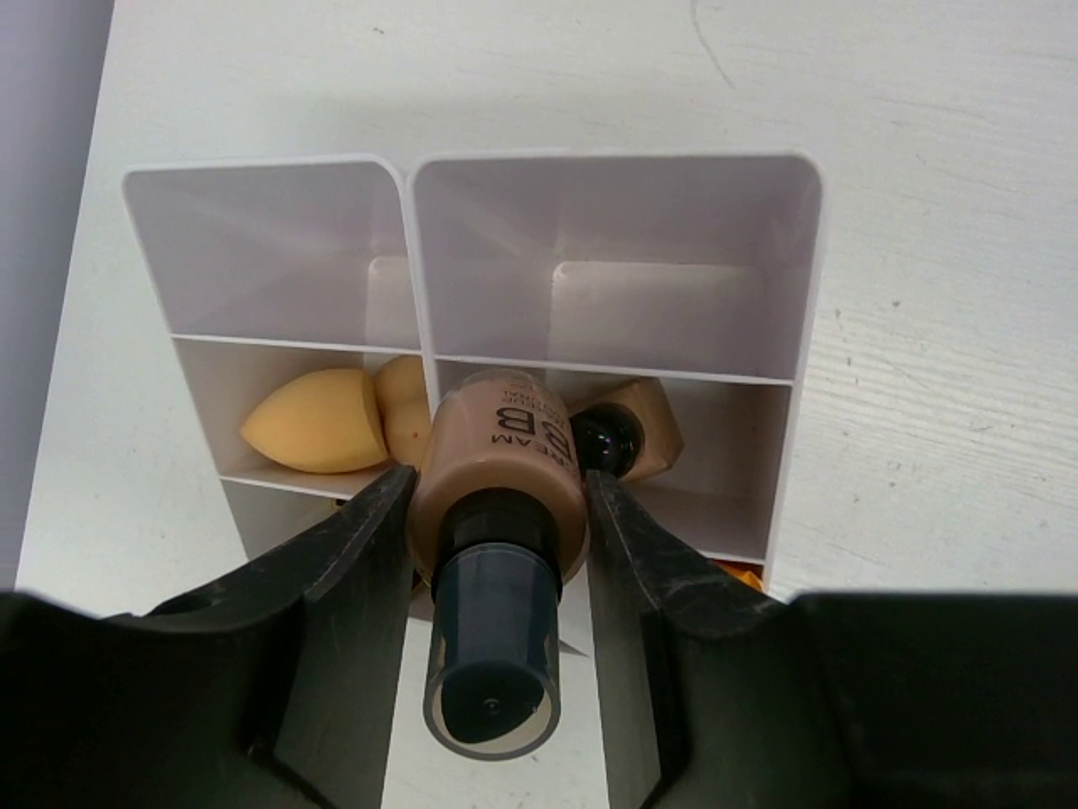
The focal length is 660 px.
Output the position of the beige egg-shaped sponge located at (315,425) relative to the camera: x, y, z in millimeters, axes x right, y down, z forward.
(-76, 5, 240)

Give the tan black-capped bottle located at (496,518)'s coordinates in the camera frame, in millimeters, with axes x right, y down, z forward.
(-5, 19, 118)

